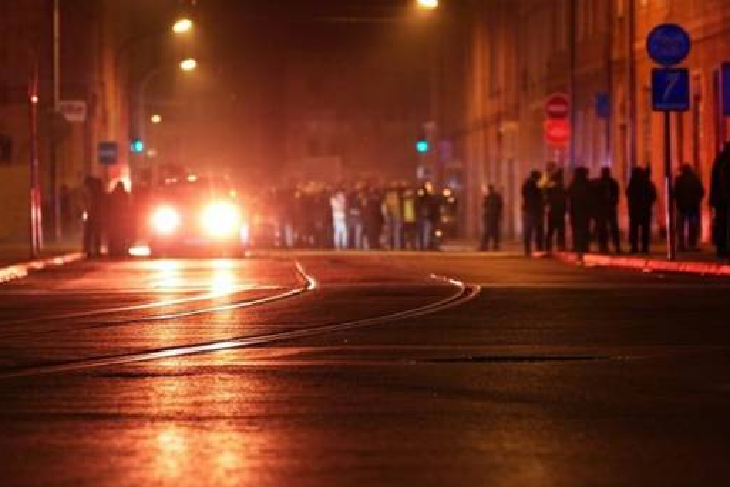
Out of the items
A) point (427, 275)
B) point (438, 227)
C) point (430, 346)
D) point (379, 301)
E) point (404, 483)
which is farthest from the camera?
point (438, 227)

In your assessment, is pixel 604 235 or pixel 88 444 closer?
pixel 88 444

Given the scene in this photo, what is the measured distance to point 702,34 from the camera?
59422 millimetres

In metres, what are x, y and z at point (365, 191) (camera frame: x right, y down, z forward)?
(0.00, -1.47, 79.20)

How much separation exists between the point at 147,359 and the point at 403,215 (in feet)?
209

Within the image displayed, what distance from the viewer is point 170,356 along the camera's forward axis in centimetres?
1542

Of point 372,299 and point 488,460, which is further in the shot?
point 372,299

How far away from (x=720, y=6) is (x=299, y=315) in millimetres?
37559

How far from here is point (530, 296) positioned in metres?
24.8

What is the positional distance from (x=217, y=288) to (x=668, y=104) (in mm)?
11756

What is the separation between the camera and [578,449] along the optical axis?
9859 mm

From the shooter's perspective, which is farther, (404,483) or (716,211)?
(716,211)

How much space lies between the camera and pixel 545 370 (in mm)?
13885

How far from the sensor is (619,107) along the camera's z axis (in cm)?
6771

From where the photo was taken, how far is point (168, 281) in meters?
31.4

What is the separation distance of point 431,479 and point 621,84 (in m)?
59.1

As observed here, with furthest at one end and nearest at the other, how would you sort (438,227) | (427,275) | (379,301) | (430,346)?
(438,227) → (427,275) → (379,301) → (430,346)

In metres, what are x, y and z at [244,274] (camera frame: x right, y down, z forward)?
(-1.51, 0.38, 34.90)

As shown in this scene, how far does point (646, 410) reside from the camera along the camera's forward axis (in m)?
11.5

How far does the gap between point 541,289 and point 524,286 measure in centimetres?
128

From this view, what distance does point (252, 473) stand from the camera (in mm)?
9101

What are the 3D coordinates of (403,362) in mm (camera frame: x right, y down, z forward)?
(201, 621, 14672)

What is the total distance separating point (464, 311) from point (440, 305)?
4.48 feet
